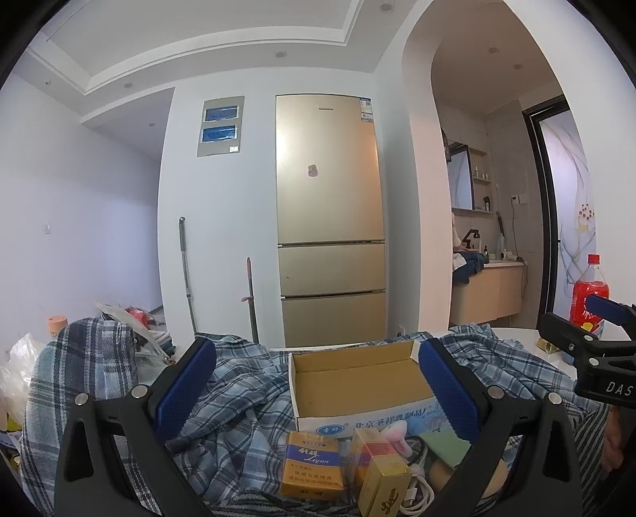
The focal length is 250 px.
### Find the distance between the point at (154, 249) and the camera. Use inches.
122.6

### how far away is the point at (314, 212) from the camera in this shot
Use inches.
43.9

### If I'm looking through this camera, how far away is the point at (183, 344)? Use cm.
157.8

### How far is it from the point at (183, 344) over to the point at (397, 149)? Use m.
2.060

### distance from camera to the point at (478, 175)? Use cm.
169.5

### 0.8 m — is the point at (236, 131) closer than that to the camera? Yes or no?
no

